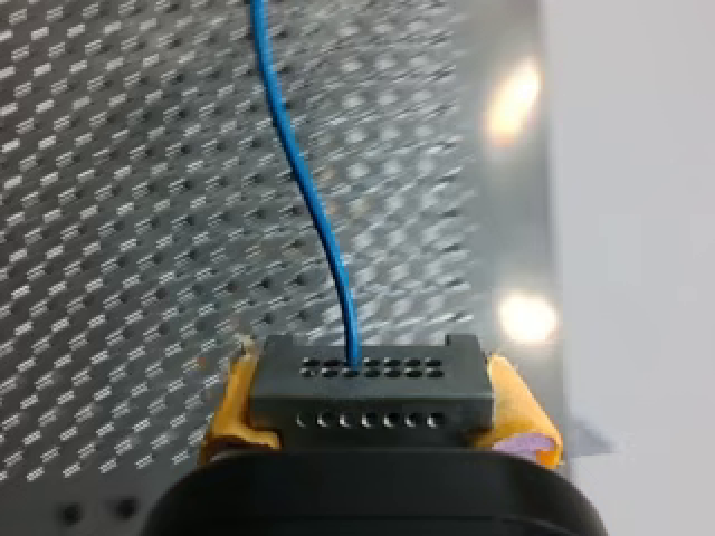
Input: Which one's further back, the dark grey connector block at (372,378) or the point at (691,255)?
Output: I'd go with the point at (691,255).
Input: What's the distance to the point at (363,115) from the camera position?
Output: 387 mm.
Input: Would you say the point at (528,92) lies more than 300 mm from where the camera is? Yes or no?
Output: yes
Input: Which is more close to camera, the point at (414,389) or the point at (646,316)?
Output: That's the point at (414,389).
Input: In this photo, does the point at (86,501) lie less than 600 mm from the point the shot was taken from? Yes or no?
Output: yes
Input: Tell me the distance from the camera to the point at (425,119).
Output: Roughly 389 mm.
